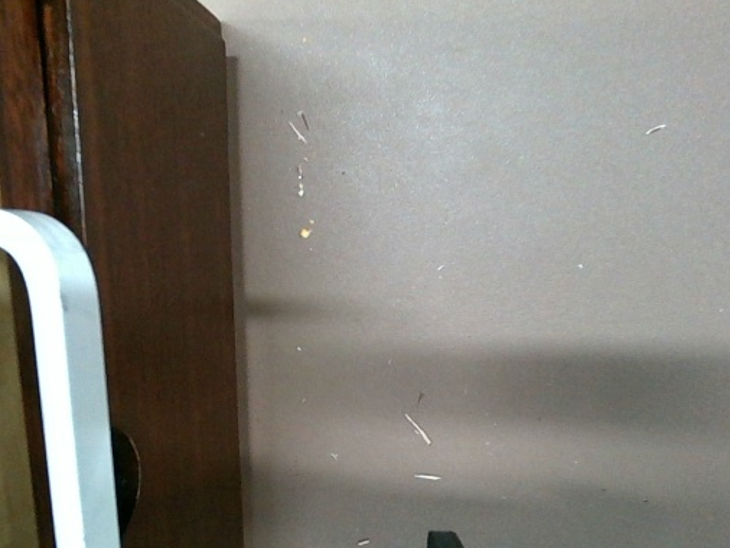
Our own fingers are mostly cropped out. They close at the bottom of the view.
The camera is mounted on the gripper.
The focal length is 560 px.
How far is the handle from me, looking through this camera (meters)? 0.110 metres.
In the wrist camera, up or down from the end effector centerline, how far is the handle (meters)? 0.081 metres up.
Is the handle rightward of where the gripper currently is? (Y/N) N.
